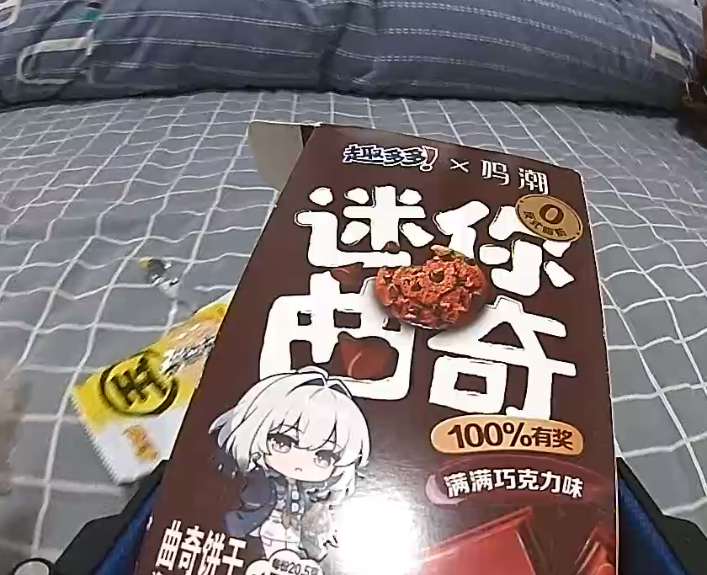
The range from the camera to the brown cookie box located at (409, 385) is 4 inches.
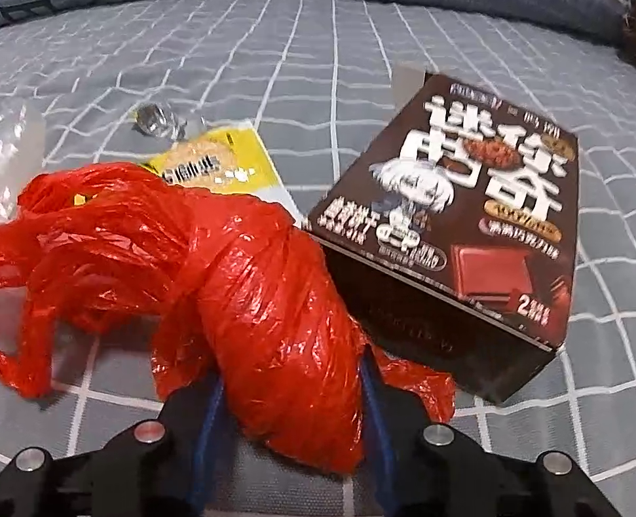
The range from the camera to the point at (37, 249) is 4 inches.
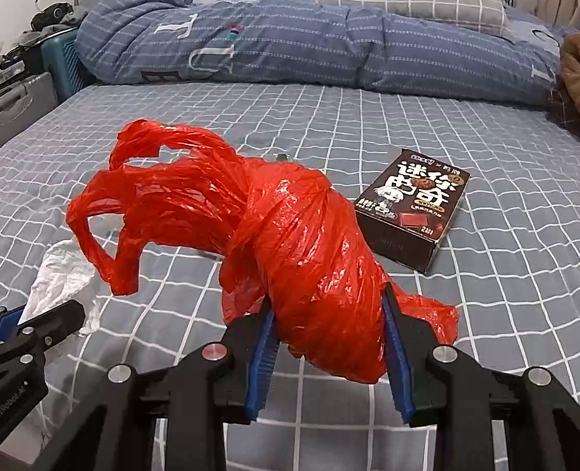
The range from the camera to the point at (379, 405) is 8 inches.
